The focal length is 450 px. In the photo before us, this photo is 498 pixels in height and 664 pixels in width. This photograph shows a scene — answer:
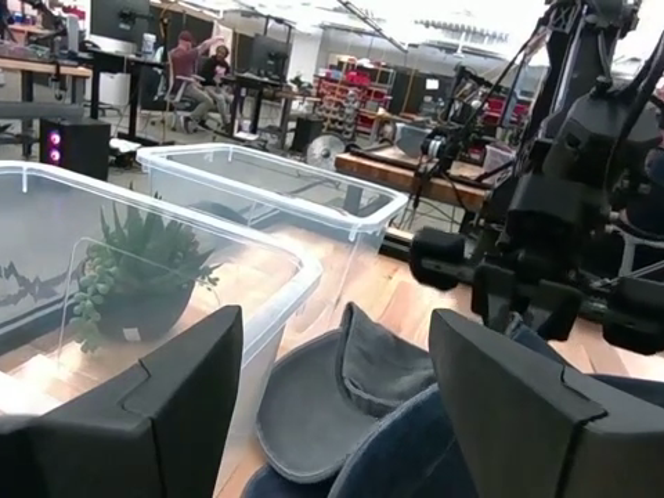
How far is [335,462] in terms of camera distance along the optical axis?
306mm

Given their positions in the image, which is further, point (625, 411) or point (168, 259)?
point (168, 259)

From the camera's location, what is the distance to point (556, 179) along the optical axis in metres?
0.343

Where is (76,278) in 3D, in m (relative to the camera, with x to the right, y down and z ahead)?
(-0.206, 0.024, 0.347)

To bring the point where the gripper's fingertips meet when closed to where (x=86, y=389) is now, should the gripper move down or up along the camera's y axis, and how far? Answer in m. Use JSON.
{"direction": "down", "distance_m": 0.089}

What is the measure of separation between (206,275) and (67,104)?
3.984m

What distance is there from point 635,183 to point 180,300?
35.8 cm

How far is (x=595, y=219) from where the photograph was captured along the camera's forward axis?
0.335 metres

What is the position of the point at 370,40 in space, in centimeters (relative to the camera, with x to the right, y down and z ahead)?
(38.5, -215.9, 468.2)

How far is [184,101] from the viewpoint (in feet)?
14.696

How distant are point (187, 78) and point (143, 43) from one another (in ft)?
1.635

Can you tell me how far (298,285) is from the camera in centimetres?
24.7

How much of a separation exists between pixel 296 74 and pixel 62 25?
7.469ft

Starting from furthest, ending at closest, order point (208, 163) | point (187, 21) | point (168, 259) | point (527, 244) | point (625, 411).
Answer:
point (187, 21) > point (208, 163) > point (527, 244) > point (168, 259) > point (625, 411)

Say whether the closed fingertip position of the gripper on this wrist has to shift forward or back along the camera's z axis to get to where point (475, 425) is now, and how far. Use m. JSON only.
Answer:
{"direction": "back", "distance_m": 0.022}

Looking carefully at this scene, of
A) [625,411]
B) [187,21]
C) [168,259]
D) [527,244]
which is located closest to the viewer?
[625,411]

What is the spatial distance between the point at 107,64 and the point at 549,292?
448.5 cm

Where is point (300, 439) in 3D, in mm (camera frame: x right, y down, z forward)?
(-23, 139, 325)

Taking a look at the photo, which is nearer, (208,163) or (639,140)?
(639,140)

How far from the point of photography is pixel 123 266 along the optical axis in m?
0.325

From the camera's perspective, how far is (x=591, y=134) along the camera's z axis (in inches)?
13.37

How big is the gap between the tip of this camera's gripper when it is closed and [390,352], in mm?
343

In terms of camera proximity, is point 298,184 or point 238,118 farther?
point 238,118

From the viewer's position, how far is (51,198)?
1.055 ft

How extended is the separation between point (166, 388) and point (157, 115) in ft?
16.318

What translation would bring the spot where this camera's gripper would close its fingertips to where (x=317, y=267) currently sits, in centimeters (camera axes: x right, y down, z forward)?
(-1.2, -0.9, 15.9)

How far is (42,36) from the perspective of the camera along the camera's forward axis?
331.3 cm
